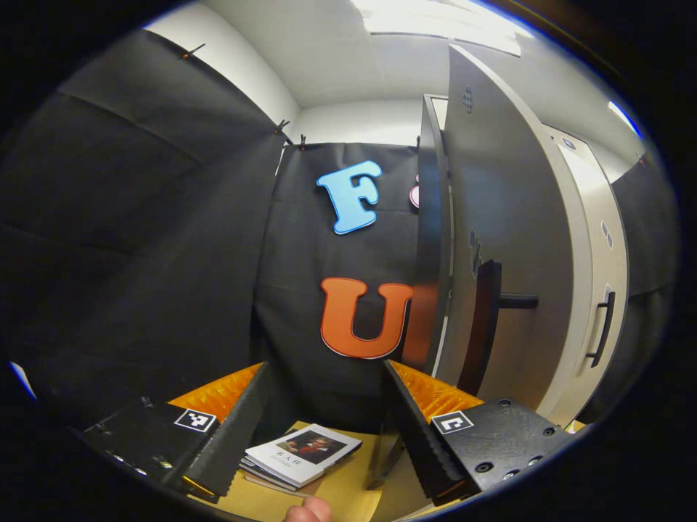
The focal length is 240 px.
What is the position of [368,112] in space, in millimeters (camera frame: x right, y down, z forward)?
(168, -1264, 1407)

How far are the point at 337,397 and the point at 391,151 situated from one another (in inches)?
41.91

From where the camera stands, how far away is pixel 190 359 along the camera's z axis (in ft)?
1.47

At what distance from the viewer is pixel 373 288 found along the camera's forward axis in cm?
74.4

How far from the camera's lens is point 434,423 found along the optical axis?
0.207ft

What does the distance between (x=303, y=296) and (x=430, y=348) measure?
1.678ft

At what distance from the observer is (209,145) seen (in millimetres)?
480

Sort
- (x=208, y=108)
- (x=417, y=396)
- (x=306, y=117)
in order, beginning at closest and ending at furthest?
(x=417, y=396) → (x=208, y=108) → (x=306, y=117)

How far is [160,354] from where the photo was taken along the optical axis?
0.37 metres

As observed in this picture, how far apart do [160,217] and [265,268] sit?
15.48 inches

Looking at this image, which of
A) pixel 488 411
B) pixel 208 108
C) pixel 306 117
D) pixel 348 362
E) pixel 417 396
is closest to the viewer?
pixel 488 411

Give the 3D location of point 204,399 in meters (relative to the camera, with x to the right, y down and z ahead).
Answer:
(-0.068, 0.076, 0.076)

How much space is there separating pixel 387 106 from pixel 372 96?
8.30 inches

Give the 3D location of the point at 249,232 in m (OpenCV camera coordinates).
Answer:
(-0.299, -0.100, 0.653)

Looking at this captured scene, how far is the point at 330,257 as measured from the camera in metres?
0.77

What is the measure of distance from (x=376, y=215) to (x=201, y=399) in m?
0.78

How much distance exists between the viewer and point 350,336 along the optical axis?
0.70 metres

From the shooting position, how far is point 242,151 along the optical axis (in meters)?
0.61

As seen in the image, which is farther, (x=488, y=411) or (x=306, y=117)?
(x=306, y=117)

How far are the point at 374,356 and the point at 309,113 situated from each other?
76.18 inches

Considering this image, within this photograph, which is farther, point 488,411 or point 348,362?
point 348,362

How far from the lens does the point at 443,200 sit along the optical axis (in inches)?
12.06
